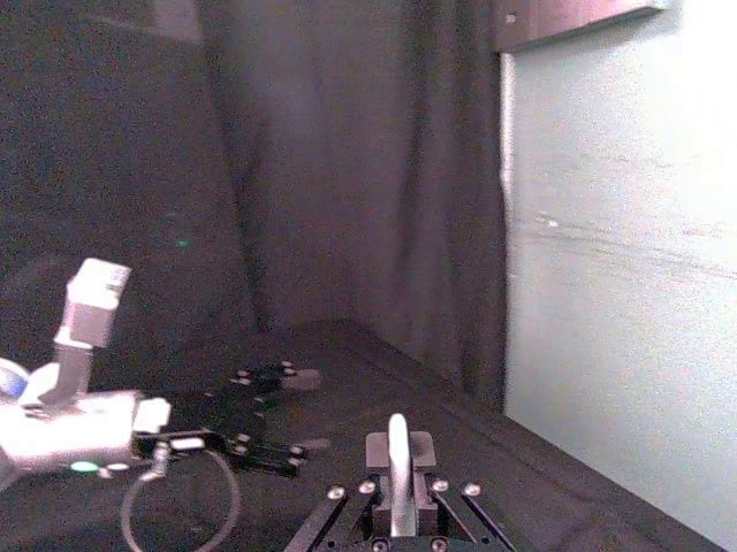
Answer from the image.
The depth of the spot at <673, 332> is 64 cm.
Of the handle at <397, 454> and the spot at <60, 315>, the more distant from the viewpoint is the spot at <60, 315>.
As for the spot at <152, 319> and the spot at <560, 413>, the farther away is the spot at <560, 413>.
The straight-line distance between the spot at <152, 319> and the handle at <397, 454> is 71 cm.
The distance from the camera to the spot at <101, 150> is 65 cm.
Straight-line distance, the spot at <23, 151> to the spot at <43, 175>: 4 cm.
